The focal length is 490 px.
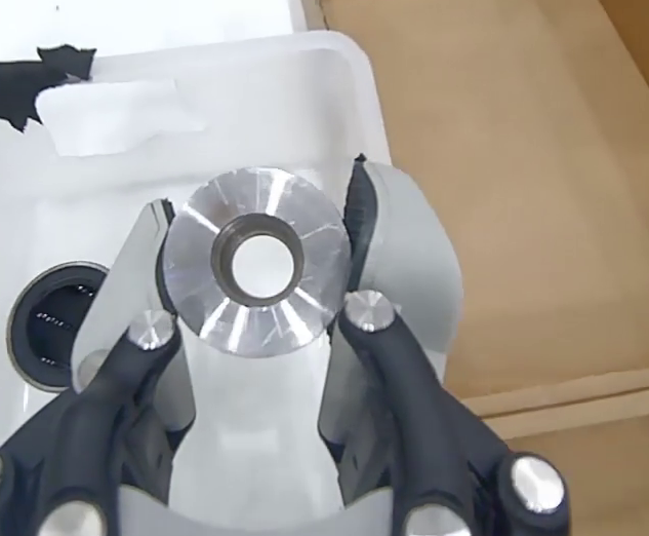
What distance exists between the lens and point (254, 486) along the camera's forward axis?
24.0 cm

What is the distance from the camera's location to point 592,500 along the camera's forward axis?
0.24m

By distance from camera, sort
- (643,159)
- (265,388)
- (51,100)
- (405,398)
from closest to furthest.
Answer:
1. (405,398)
2. (51,100)
3. (265,388)
4. (643,159)

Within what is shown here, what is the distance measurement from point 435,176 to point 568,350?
0.11m

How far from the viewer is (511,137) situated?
0.29m

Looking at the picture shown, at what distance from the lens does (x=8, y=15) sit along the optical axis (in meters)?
0.32

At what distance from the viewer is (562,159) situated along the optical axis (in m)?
0.29

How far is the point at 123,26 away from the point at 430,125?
223 mm

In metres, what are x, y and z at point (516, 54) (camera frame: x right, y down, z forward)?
(0.123, -0.137, 0.312)

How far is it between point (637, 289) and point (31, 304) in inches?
11.54

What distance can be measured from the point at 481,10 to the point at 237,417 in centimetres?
29.9

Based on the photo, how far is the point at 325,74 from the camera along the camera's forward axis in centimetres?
21.1

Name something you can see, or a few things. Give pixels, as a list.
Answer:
- metal disc [253, 268]

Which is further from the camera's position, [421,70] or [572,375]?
[421,70]

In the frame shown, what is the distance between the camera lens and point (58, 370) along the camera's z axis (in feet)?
0.60

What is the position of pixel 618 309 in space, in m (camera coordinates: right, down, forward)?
(0.150, 0.021, 0.267)

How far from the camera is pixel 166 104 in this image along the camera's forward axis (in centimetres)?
21.5

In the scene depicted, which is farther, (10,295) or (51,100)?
(10,295)
